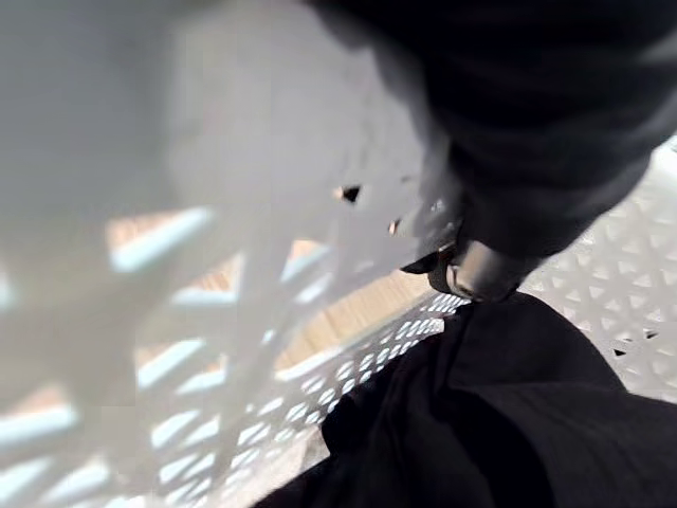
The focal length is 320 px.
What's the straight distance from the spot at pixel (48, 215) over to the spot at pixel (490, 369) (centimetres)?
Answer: That's roughly 16.7 cm.
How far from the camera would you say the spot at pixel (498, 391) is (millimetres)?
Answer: The camera is 119 mm from the spot at pixel (498, 391).
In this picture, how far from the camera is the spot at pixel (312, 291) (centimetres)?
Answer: About 7.2 cm.
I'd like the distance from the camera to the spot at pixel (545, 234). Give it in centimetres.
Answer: The spot at pixel (545, 234) sits about 7.3 cm away.
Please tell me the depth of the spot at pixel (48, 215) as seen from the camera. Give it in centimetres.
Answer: The spot at pixel (48, 215) sits about 3.4 cm away.
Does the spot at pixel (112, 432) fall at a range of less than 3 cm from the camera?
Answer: nope
